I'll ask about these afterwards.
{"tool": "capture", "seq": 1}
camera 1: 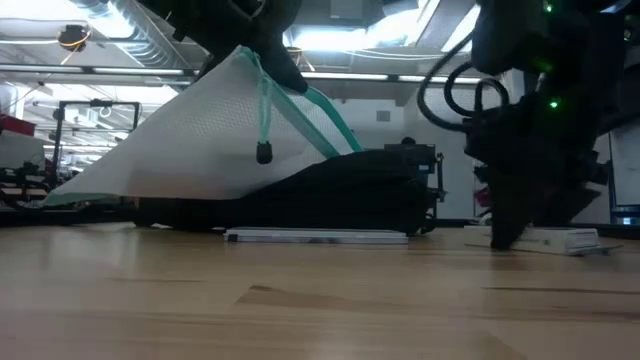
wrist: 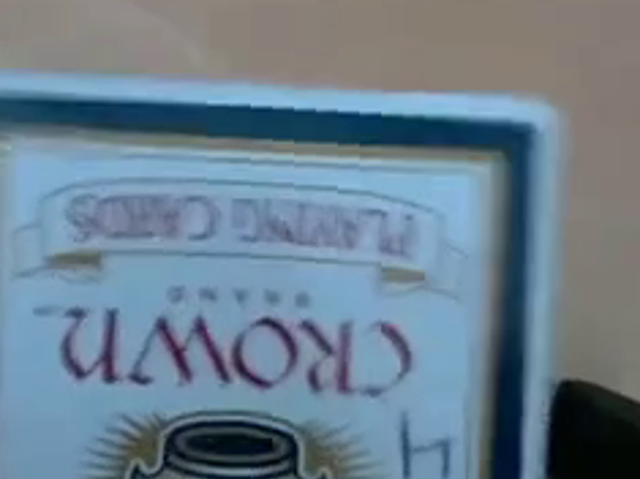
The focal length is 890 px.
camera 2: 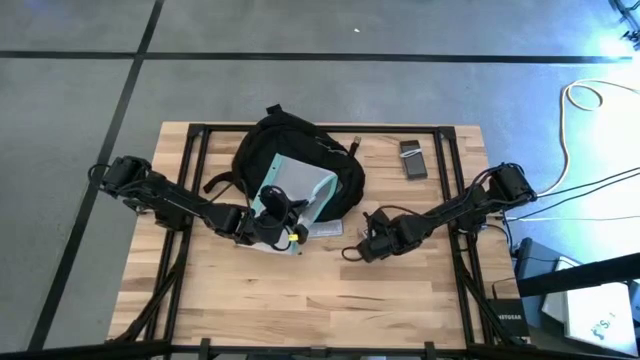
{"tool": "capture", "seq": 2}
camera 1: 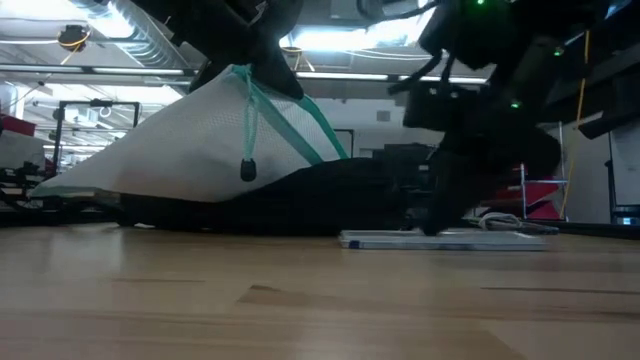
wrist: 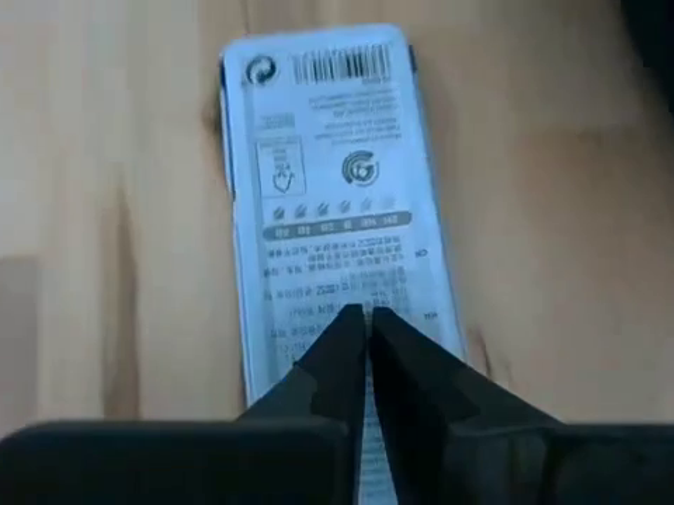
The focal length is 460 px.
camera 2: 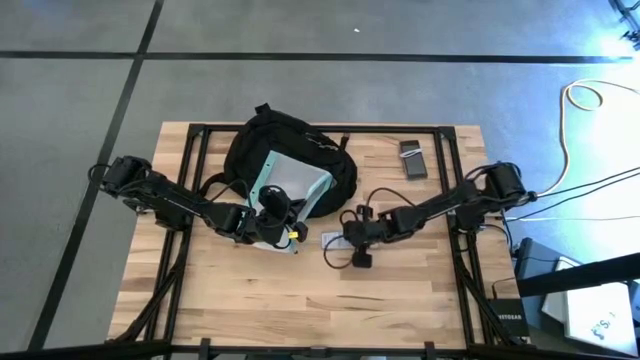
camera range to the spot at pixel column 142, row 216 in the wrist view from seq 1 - 3.2 in
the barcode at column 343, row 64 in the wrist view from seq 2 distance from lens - 4.6 in
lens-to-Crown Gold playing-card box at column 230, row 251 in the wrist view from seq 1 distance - 3.2 in
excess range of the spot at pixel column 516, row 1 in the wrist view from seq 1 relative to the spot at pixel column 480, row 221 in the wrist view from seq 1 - 0.9 in
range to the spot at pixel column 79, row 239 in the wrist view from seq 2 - 4.6 in
